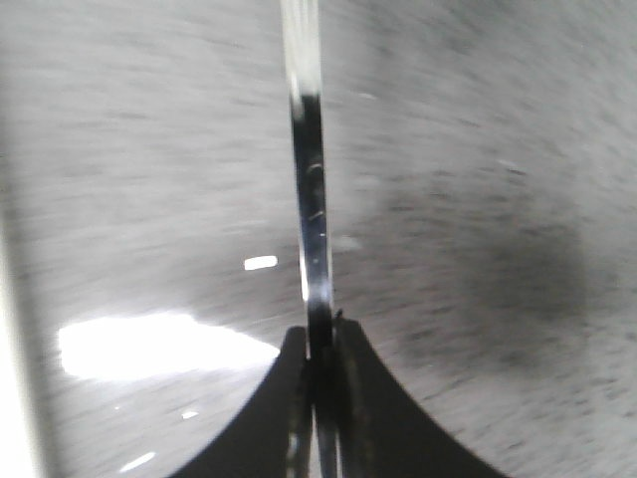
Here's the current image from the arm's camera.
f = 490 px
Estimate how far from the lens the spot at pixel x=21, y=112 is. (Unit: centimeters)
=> 16.4 cm
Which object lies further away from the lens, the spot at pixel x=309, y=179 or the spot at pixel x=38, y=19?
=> the spot at pixel x=38, y=19
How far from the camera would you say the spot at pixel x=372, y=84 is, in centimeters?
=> 16.0 cm
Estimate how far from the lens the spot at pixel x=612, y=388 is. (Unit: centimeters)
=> 16.4 cm
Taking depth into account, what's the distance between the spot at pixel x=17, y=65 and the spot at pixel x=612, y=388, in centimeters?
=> 22.4 cm
